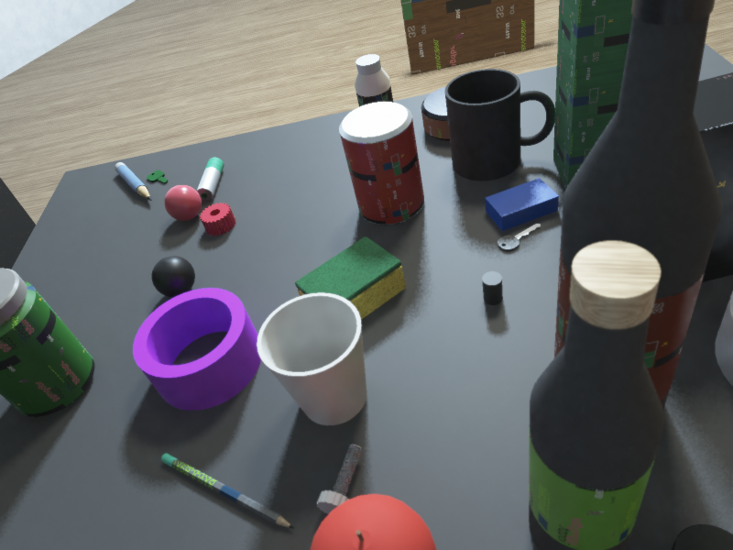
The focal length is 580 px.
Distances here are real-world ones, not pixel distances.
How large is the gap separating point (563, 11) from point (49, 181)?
7.405 ft

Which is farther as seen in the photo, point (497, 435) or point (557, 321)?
point (497, 435)

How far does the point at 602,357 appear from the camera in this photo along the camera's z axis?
0.227 m

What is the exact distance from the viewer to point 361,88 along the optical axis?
725mm

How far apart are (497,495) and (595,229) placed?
0.670 feet

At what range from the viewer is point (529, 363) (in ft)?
1.524

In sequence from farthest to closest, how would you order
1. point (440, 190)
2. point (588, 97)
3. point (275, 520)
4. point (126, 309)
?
point (440, 190) > point (126, 309) > point (588, 97) > point (275, 520)

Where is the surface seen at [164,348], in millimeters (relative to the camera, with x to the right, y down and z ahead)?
(-184, 67, 526)

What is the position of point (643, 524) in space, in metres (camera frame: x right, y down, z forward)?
(0.174, 0.157, 0.363)

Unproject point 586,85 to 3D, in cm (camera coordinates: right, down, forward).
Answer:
(19.9, -17.1, 52.1)

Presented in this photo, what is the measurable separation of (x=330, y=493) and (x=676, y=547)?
0.210m

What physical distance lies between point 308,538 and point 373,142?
34.6 cm

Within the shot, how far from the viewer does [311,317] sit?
1.505 ft

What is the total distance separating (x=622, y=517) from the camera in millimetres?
295

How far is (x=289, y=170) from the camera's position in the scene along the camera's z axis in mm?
742

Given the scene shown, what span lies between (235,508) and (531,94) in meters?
0.485

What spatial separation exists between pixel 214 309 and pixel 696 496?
40.3 cm

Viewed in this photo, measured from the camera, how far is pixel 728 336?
0.410 metres

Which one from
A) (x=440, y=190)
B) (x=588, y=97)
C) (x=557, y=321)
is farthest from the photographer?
(x=440, y=190)

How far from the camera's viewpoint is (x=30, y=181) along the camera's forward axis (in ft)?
7.537

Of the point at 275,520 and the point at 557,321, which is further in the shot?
the point at 275,520

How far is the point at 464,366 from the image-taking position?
47.4cm

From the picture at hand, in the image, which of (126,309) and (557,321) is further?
(126,309)
